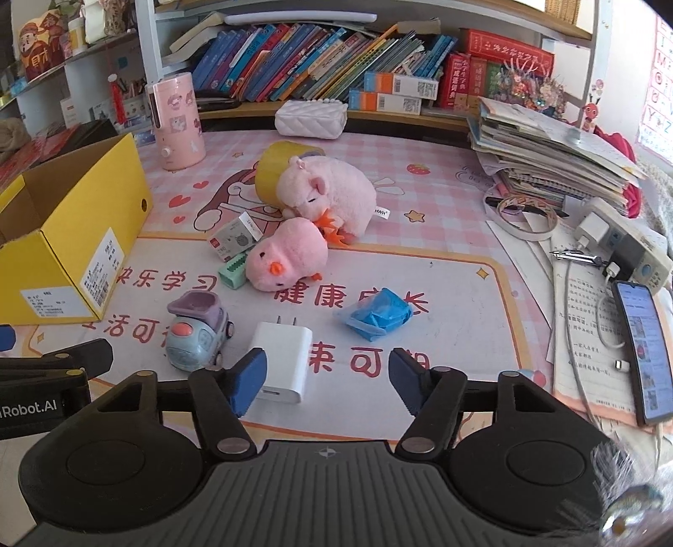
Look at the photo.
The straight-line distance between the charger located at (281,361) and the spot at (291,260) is 3 inches.
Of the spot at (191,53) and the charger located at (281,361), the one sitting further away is the spot at (191,53).
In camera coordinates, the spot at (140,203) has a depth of 14 inches.
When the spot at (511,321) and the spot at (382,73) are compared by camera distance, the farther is the spot at (382,73).
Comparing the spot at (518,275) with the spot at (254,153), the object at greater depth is the spot at (254,153).
